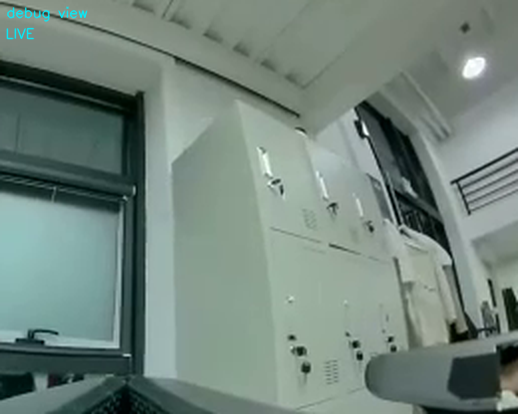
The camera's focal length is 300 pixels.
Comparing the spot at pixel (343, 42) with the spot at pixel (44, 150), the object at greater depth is the spot at pixel (343, 42).
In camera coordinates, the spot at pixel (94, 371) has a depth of 3.0 ft.
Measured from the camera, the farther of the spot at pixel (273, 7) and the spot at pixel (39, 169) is the spot at pixel (273, 7).
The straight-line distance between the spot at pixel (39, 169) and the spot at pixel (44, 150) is 1.0 ft.
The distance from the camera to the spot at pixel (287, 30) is 6.7 ft.
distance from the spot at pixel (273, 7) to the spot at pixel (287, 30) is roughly 0.7 ft
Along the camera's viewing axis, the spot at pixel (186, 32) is 5.8 ft out.
